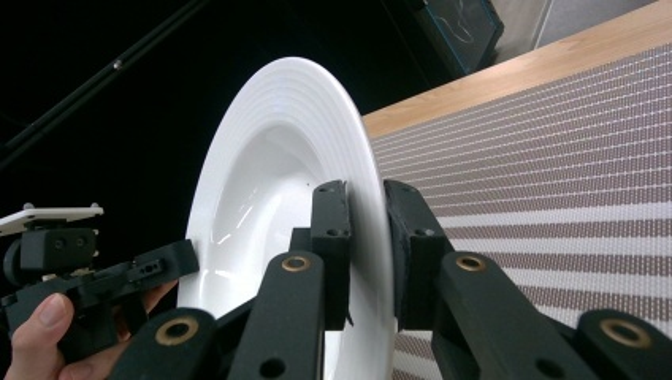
**Question:** When you look at this photo, can you tell me which of the two, point (43, 357) or point (501, 57), is positioned farther away from the camera that took it?
**Answer:** point (501, 57)

**Question:** When you look at this photo, can you tell me which of the two, point (254, 225) or point (363, 220), is positioned farther away from the camera that took it?
**Answer:** point (254, 225)

**Question:** How far away from the viewer does point (100, 323) sit? Measure in centimetres.
**Answer:** 22.4 centimeters

**Question:** What is the true 3D distance from point (100, 323) to point (501, 57)? Measure in centimetres.
**Answer:** 188.1 centimeters

**Question:** Could you estimate how far point (42, 230) is from the camera? Measure in centimetres.
**Answer:** 24.8 centimeters

**Question:** Distance from camera to point (202, 230): does it exceed 10 centimeters? Write 1 for yes and 0 for no.
**Answer:** 1

**Question:** what is distance between point (43, 357) and point (254, 225)
Measure in centimetres.
**Answer:** 14.7 centimeters

